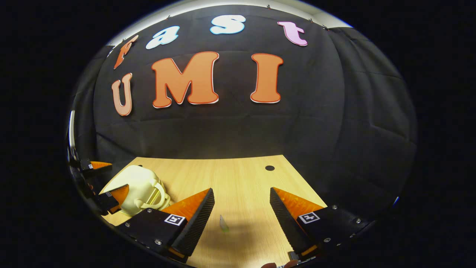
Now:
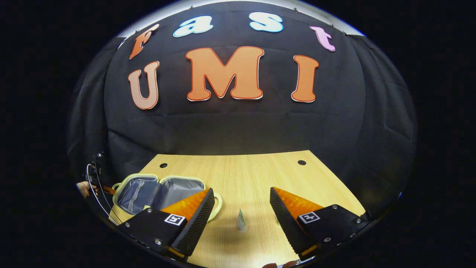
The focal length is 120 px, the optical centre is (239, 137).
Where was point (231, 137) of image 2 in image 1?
[195, 141]
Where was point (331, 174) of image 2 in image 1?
[302, 180]
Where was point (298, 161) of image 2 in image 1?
[266, 167]
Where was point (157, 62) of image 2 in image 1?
[130, 74]
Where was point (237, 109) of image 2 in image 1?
[196, 114]
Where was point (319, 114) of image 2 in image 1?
[288, 115]
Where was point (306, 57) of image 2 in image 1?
[267, 54]
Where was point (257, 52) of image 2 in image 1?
[212, 56]
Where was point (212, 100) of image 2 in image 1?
[173, 106]
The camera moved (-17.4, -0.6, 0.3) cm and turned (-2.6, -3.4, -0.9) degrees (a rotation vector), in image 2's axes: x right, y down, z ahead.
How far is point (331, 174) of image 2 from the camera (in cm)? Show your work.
In image 1: (302, 180)
Lens distortion: too large to triangulate
Depth by eye ≈ 49.6 cm
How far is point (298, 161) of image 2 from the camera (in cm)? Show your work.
In image 1: (266, 167)
Lens distortion: too large to triangulate
Depth by eye ≈ 64.8 cm
